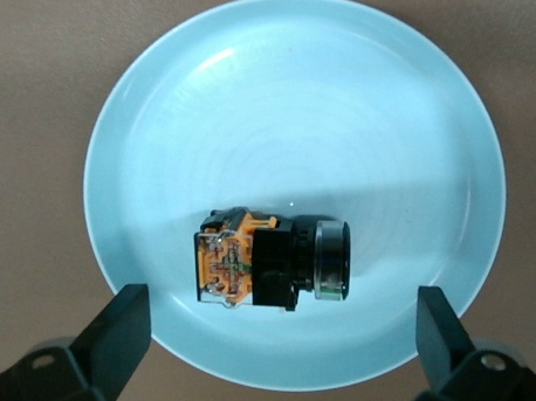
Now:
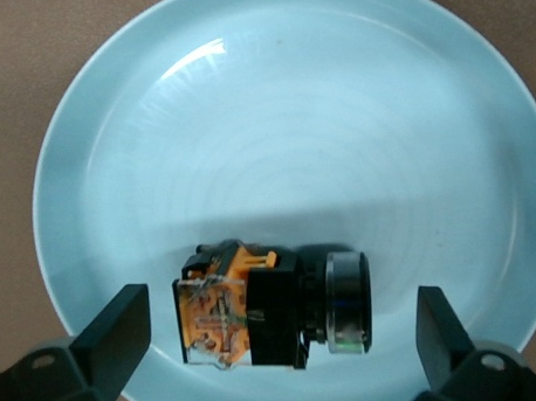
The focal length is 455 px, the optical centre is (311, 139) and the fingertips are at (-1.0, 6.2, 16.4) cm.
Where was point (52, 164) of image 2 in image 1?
[102, 136]
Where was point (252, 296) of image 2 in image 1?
[256, 249]
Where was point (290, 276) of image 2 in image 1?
[287, 235]
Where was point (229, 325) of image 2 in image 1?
[237, 271]
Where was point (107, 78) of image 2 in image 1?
[150, 71]
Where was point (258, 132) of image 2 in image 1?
[268, 120]
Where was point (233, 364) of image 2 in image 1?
[237, 303]
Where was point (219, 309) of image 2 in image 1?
[229, 258]
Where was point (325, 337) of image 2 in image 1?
[312, 286]
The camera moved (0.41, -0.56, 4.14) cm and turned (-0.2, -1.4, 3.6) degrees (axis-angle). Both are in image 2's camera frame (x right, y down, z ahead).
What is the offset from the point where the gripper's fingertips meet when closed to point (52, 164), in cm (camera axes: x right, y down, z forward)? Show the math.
Same point in image 1: (102, 136)
Lens distortion: small
Without the rotation = (102, 136) rotated by (0.2, 1.4, -3.6) degrees = (115, 147)
Shift in x = 115 − 52 = 63 px
Pixels from centre = 115 − 311 = -196 px
Depth = (focal length × move right − pixels from centre × move ahead) ÷ shift = (455 × 0.41 − (-196) × 4.14) ÷ 63 = (186.55 − (-811.44)) ÷ 63 = 997.99 ÷ 63 = 15.8 cm
Right of the camera = (x − centre x) × depth ÷ focal length = (52 − 311) × 15.8 ÷ 455 = -9.0 cm
Down from the camera = (y − centre y) × depth ÷ focal length = (164 − 139) × 15.8 ÷ 455 = 0.9 cm
From the fingertips = (right, down, depth) − fingertips = (-9.0, 0.9, 15.8) − (-1.0, 6.2, 16.4) = (-8.0, -5.3, -0.6) cm
Between the fingers? no
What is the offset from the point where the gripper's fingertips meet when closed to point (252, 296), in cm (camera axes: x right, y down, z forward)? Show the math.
Same point in image 1: (256, 249)
Lens distortion: small
Without the rotation = (256, 249) rotated by (0.2, 1.4, -3.6) degrees = (274, 250)
Shift in y = 250 − 296 = -46 px
Pixels from centre = 250 − 139 = 111 px
Depth = (focal length × move down − pixels from centre × move ahead) ÷ shift = (455 × (-0.56) − 111 × 4.14) ÷ (-46) = (-254.8 − 459.54) ÷ (-46) = -714.34 ÷ (-46) = 15.5 cm
Right of the camera = (x − centre x) × depth ÷ focal length = (252 − 311) × 15.5 ÷ 455 = -2.0 cm
Down from the camera = (y − centre y) × depth ÷ focal length = (296 − 139) × 15.5 ÷ 455 = 5.3 cm
From the fingertips = (right, down, depth) − fingertips = (-2.0, 5.3, 15.5) − (-1.0, 6.2, 16.4) = (-1.0, -0.9, -0.9) cm
Between the fingers? yes
